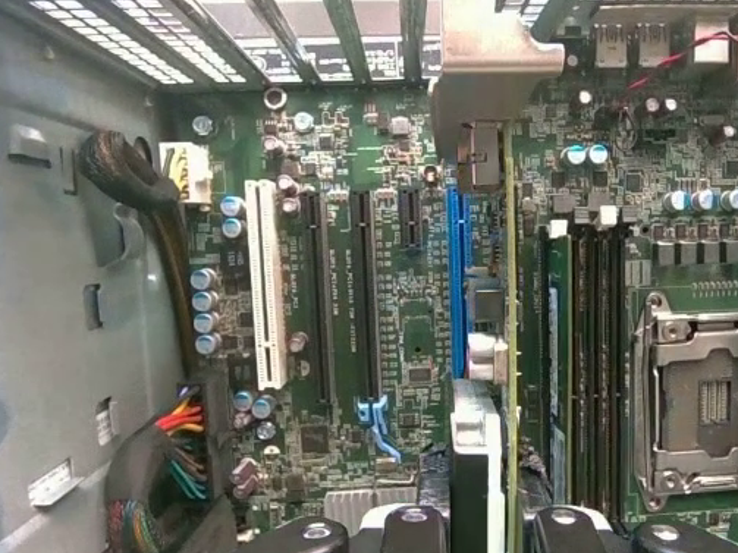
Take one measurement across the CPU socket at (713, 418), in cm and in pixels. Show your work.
Actual size ≈ 8.3 cm
Opposite edges: (711, 312), (715, 490)
Size in pixels = sqrt((715 - 711)^2 + (490 - 312)^2) = 178 px
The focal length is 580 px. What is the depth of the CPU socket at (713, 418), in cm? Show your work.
Depth = focal length * actual size / size in pixels = 580 * 8.3 / 178 = 27.0 cm
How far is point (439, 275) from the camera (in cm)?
25.2
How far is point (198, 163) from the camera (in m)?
0.228
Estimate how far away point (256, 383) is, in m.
0.249
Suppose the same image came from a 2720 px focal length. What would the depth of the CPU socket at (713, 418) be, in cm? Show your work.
Depth = focal length * actual size / size in pixels = 2720 * 8.3 / 178 = 126.8 cm
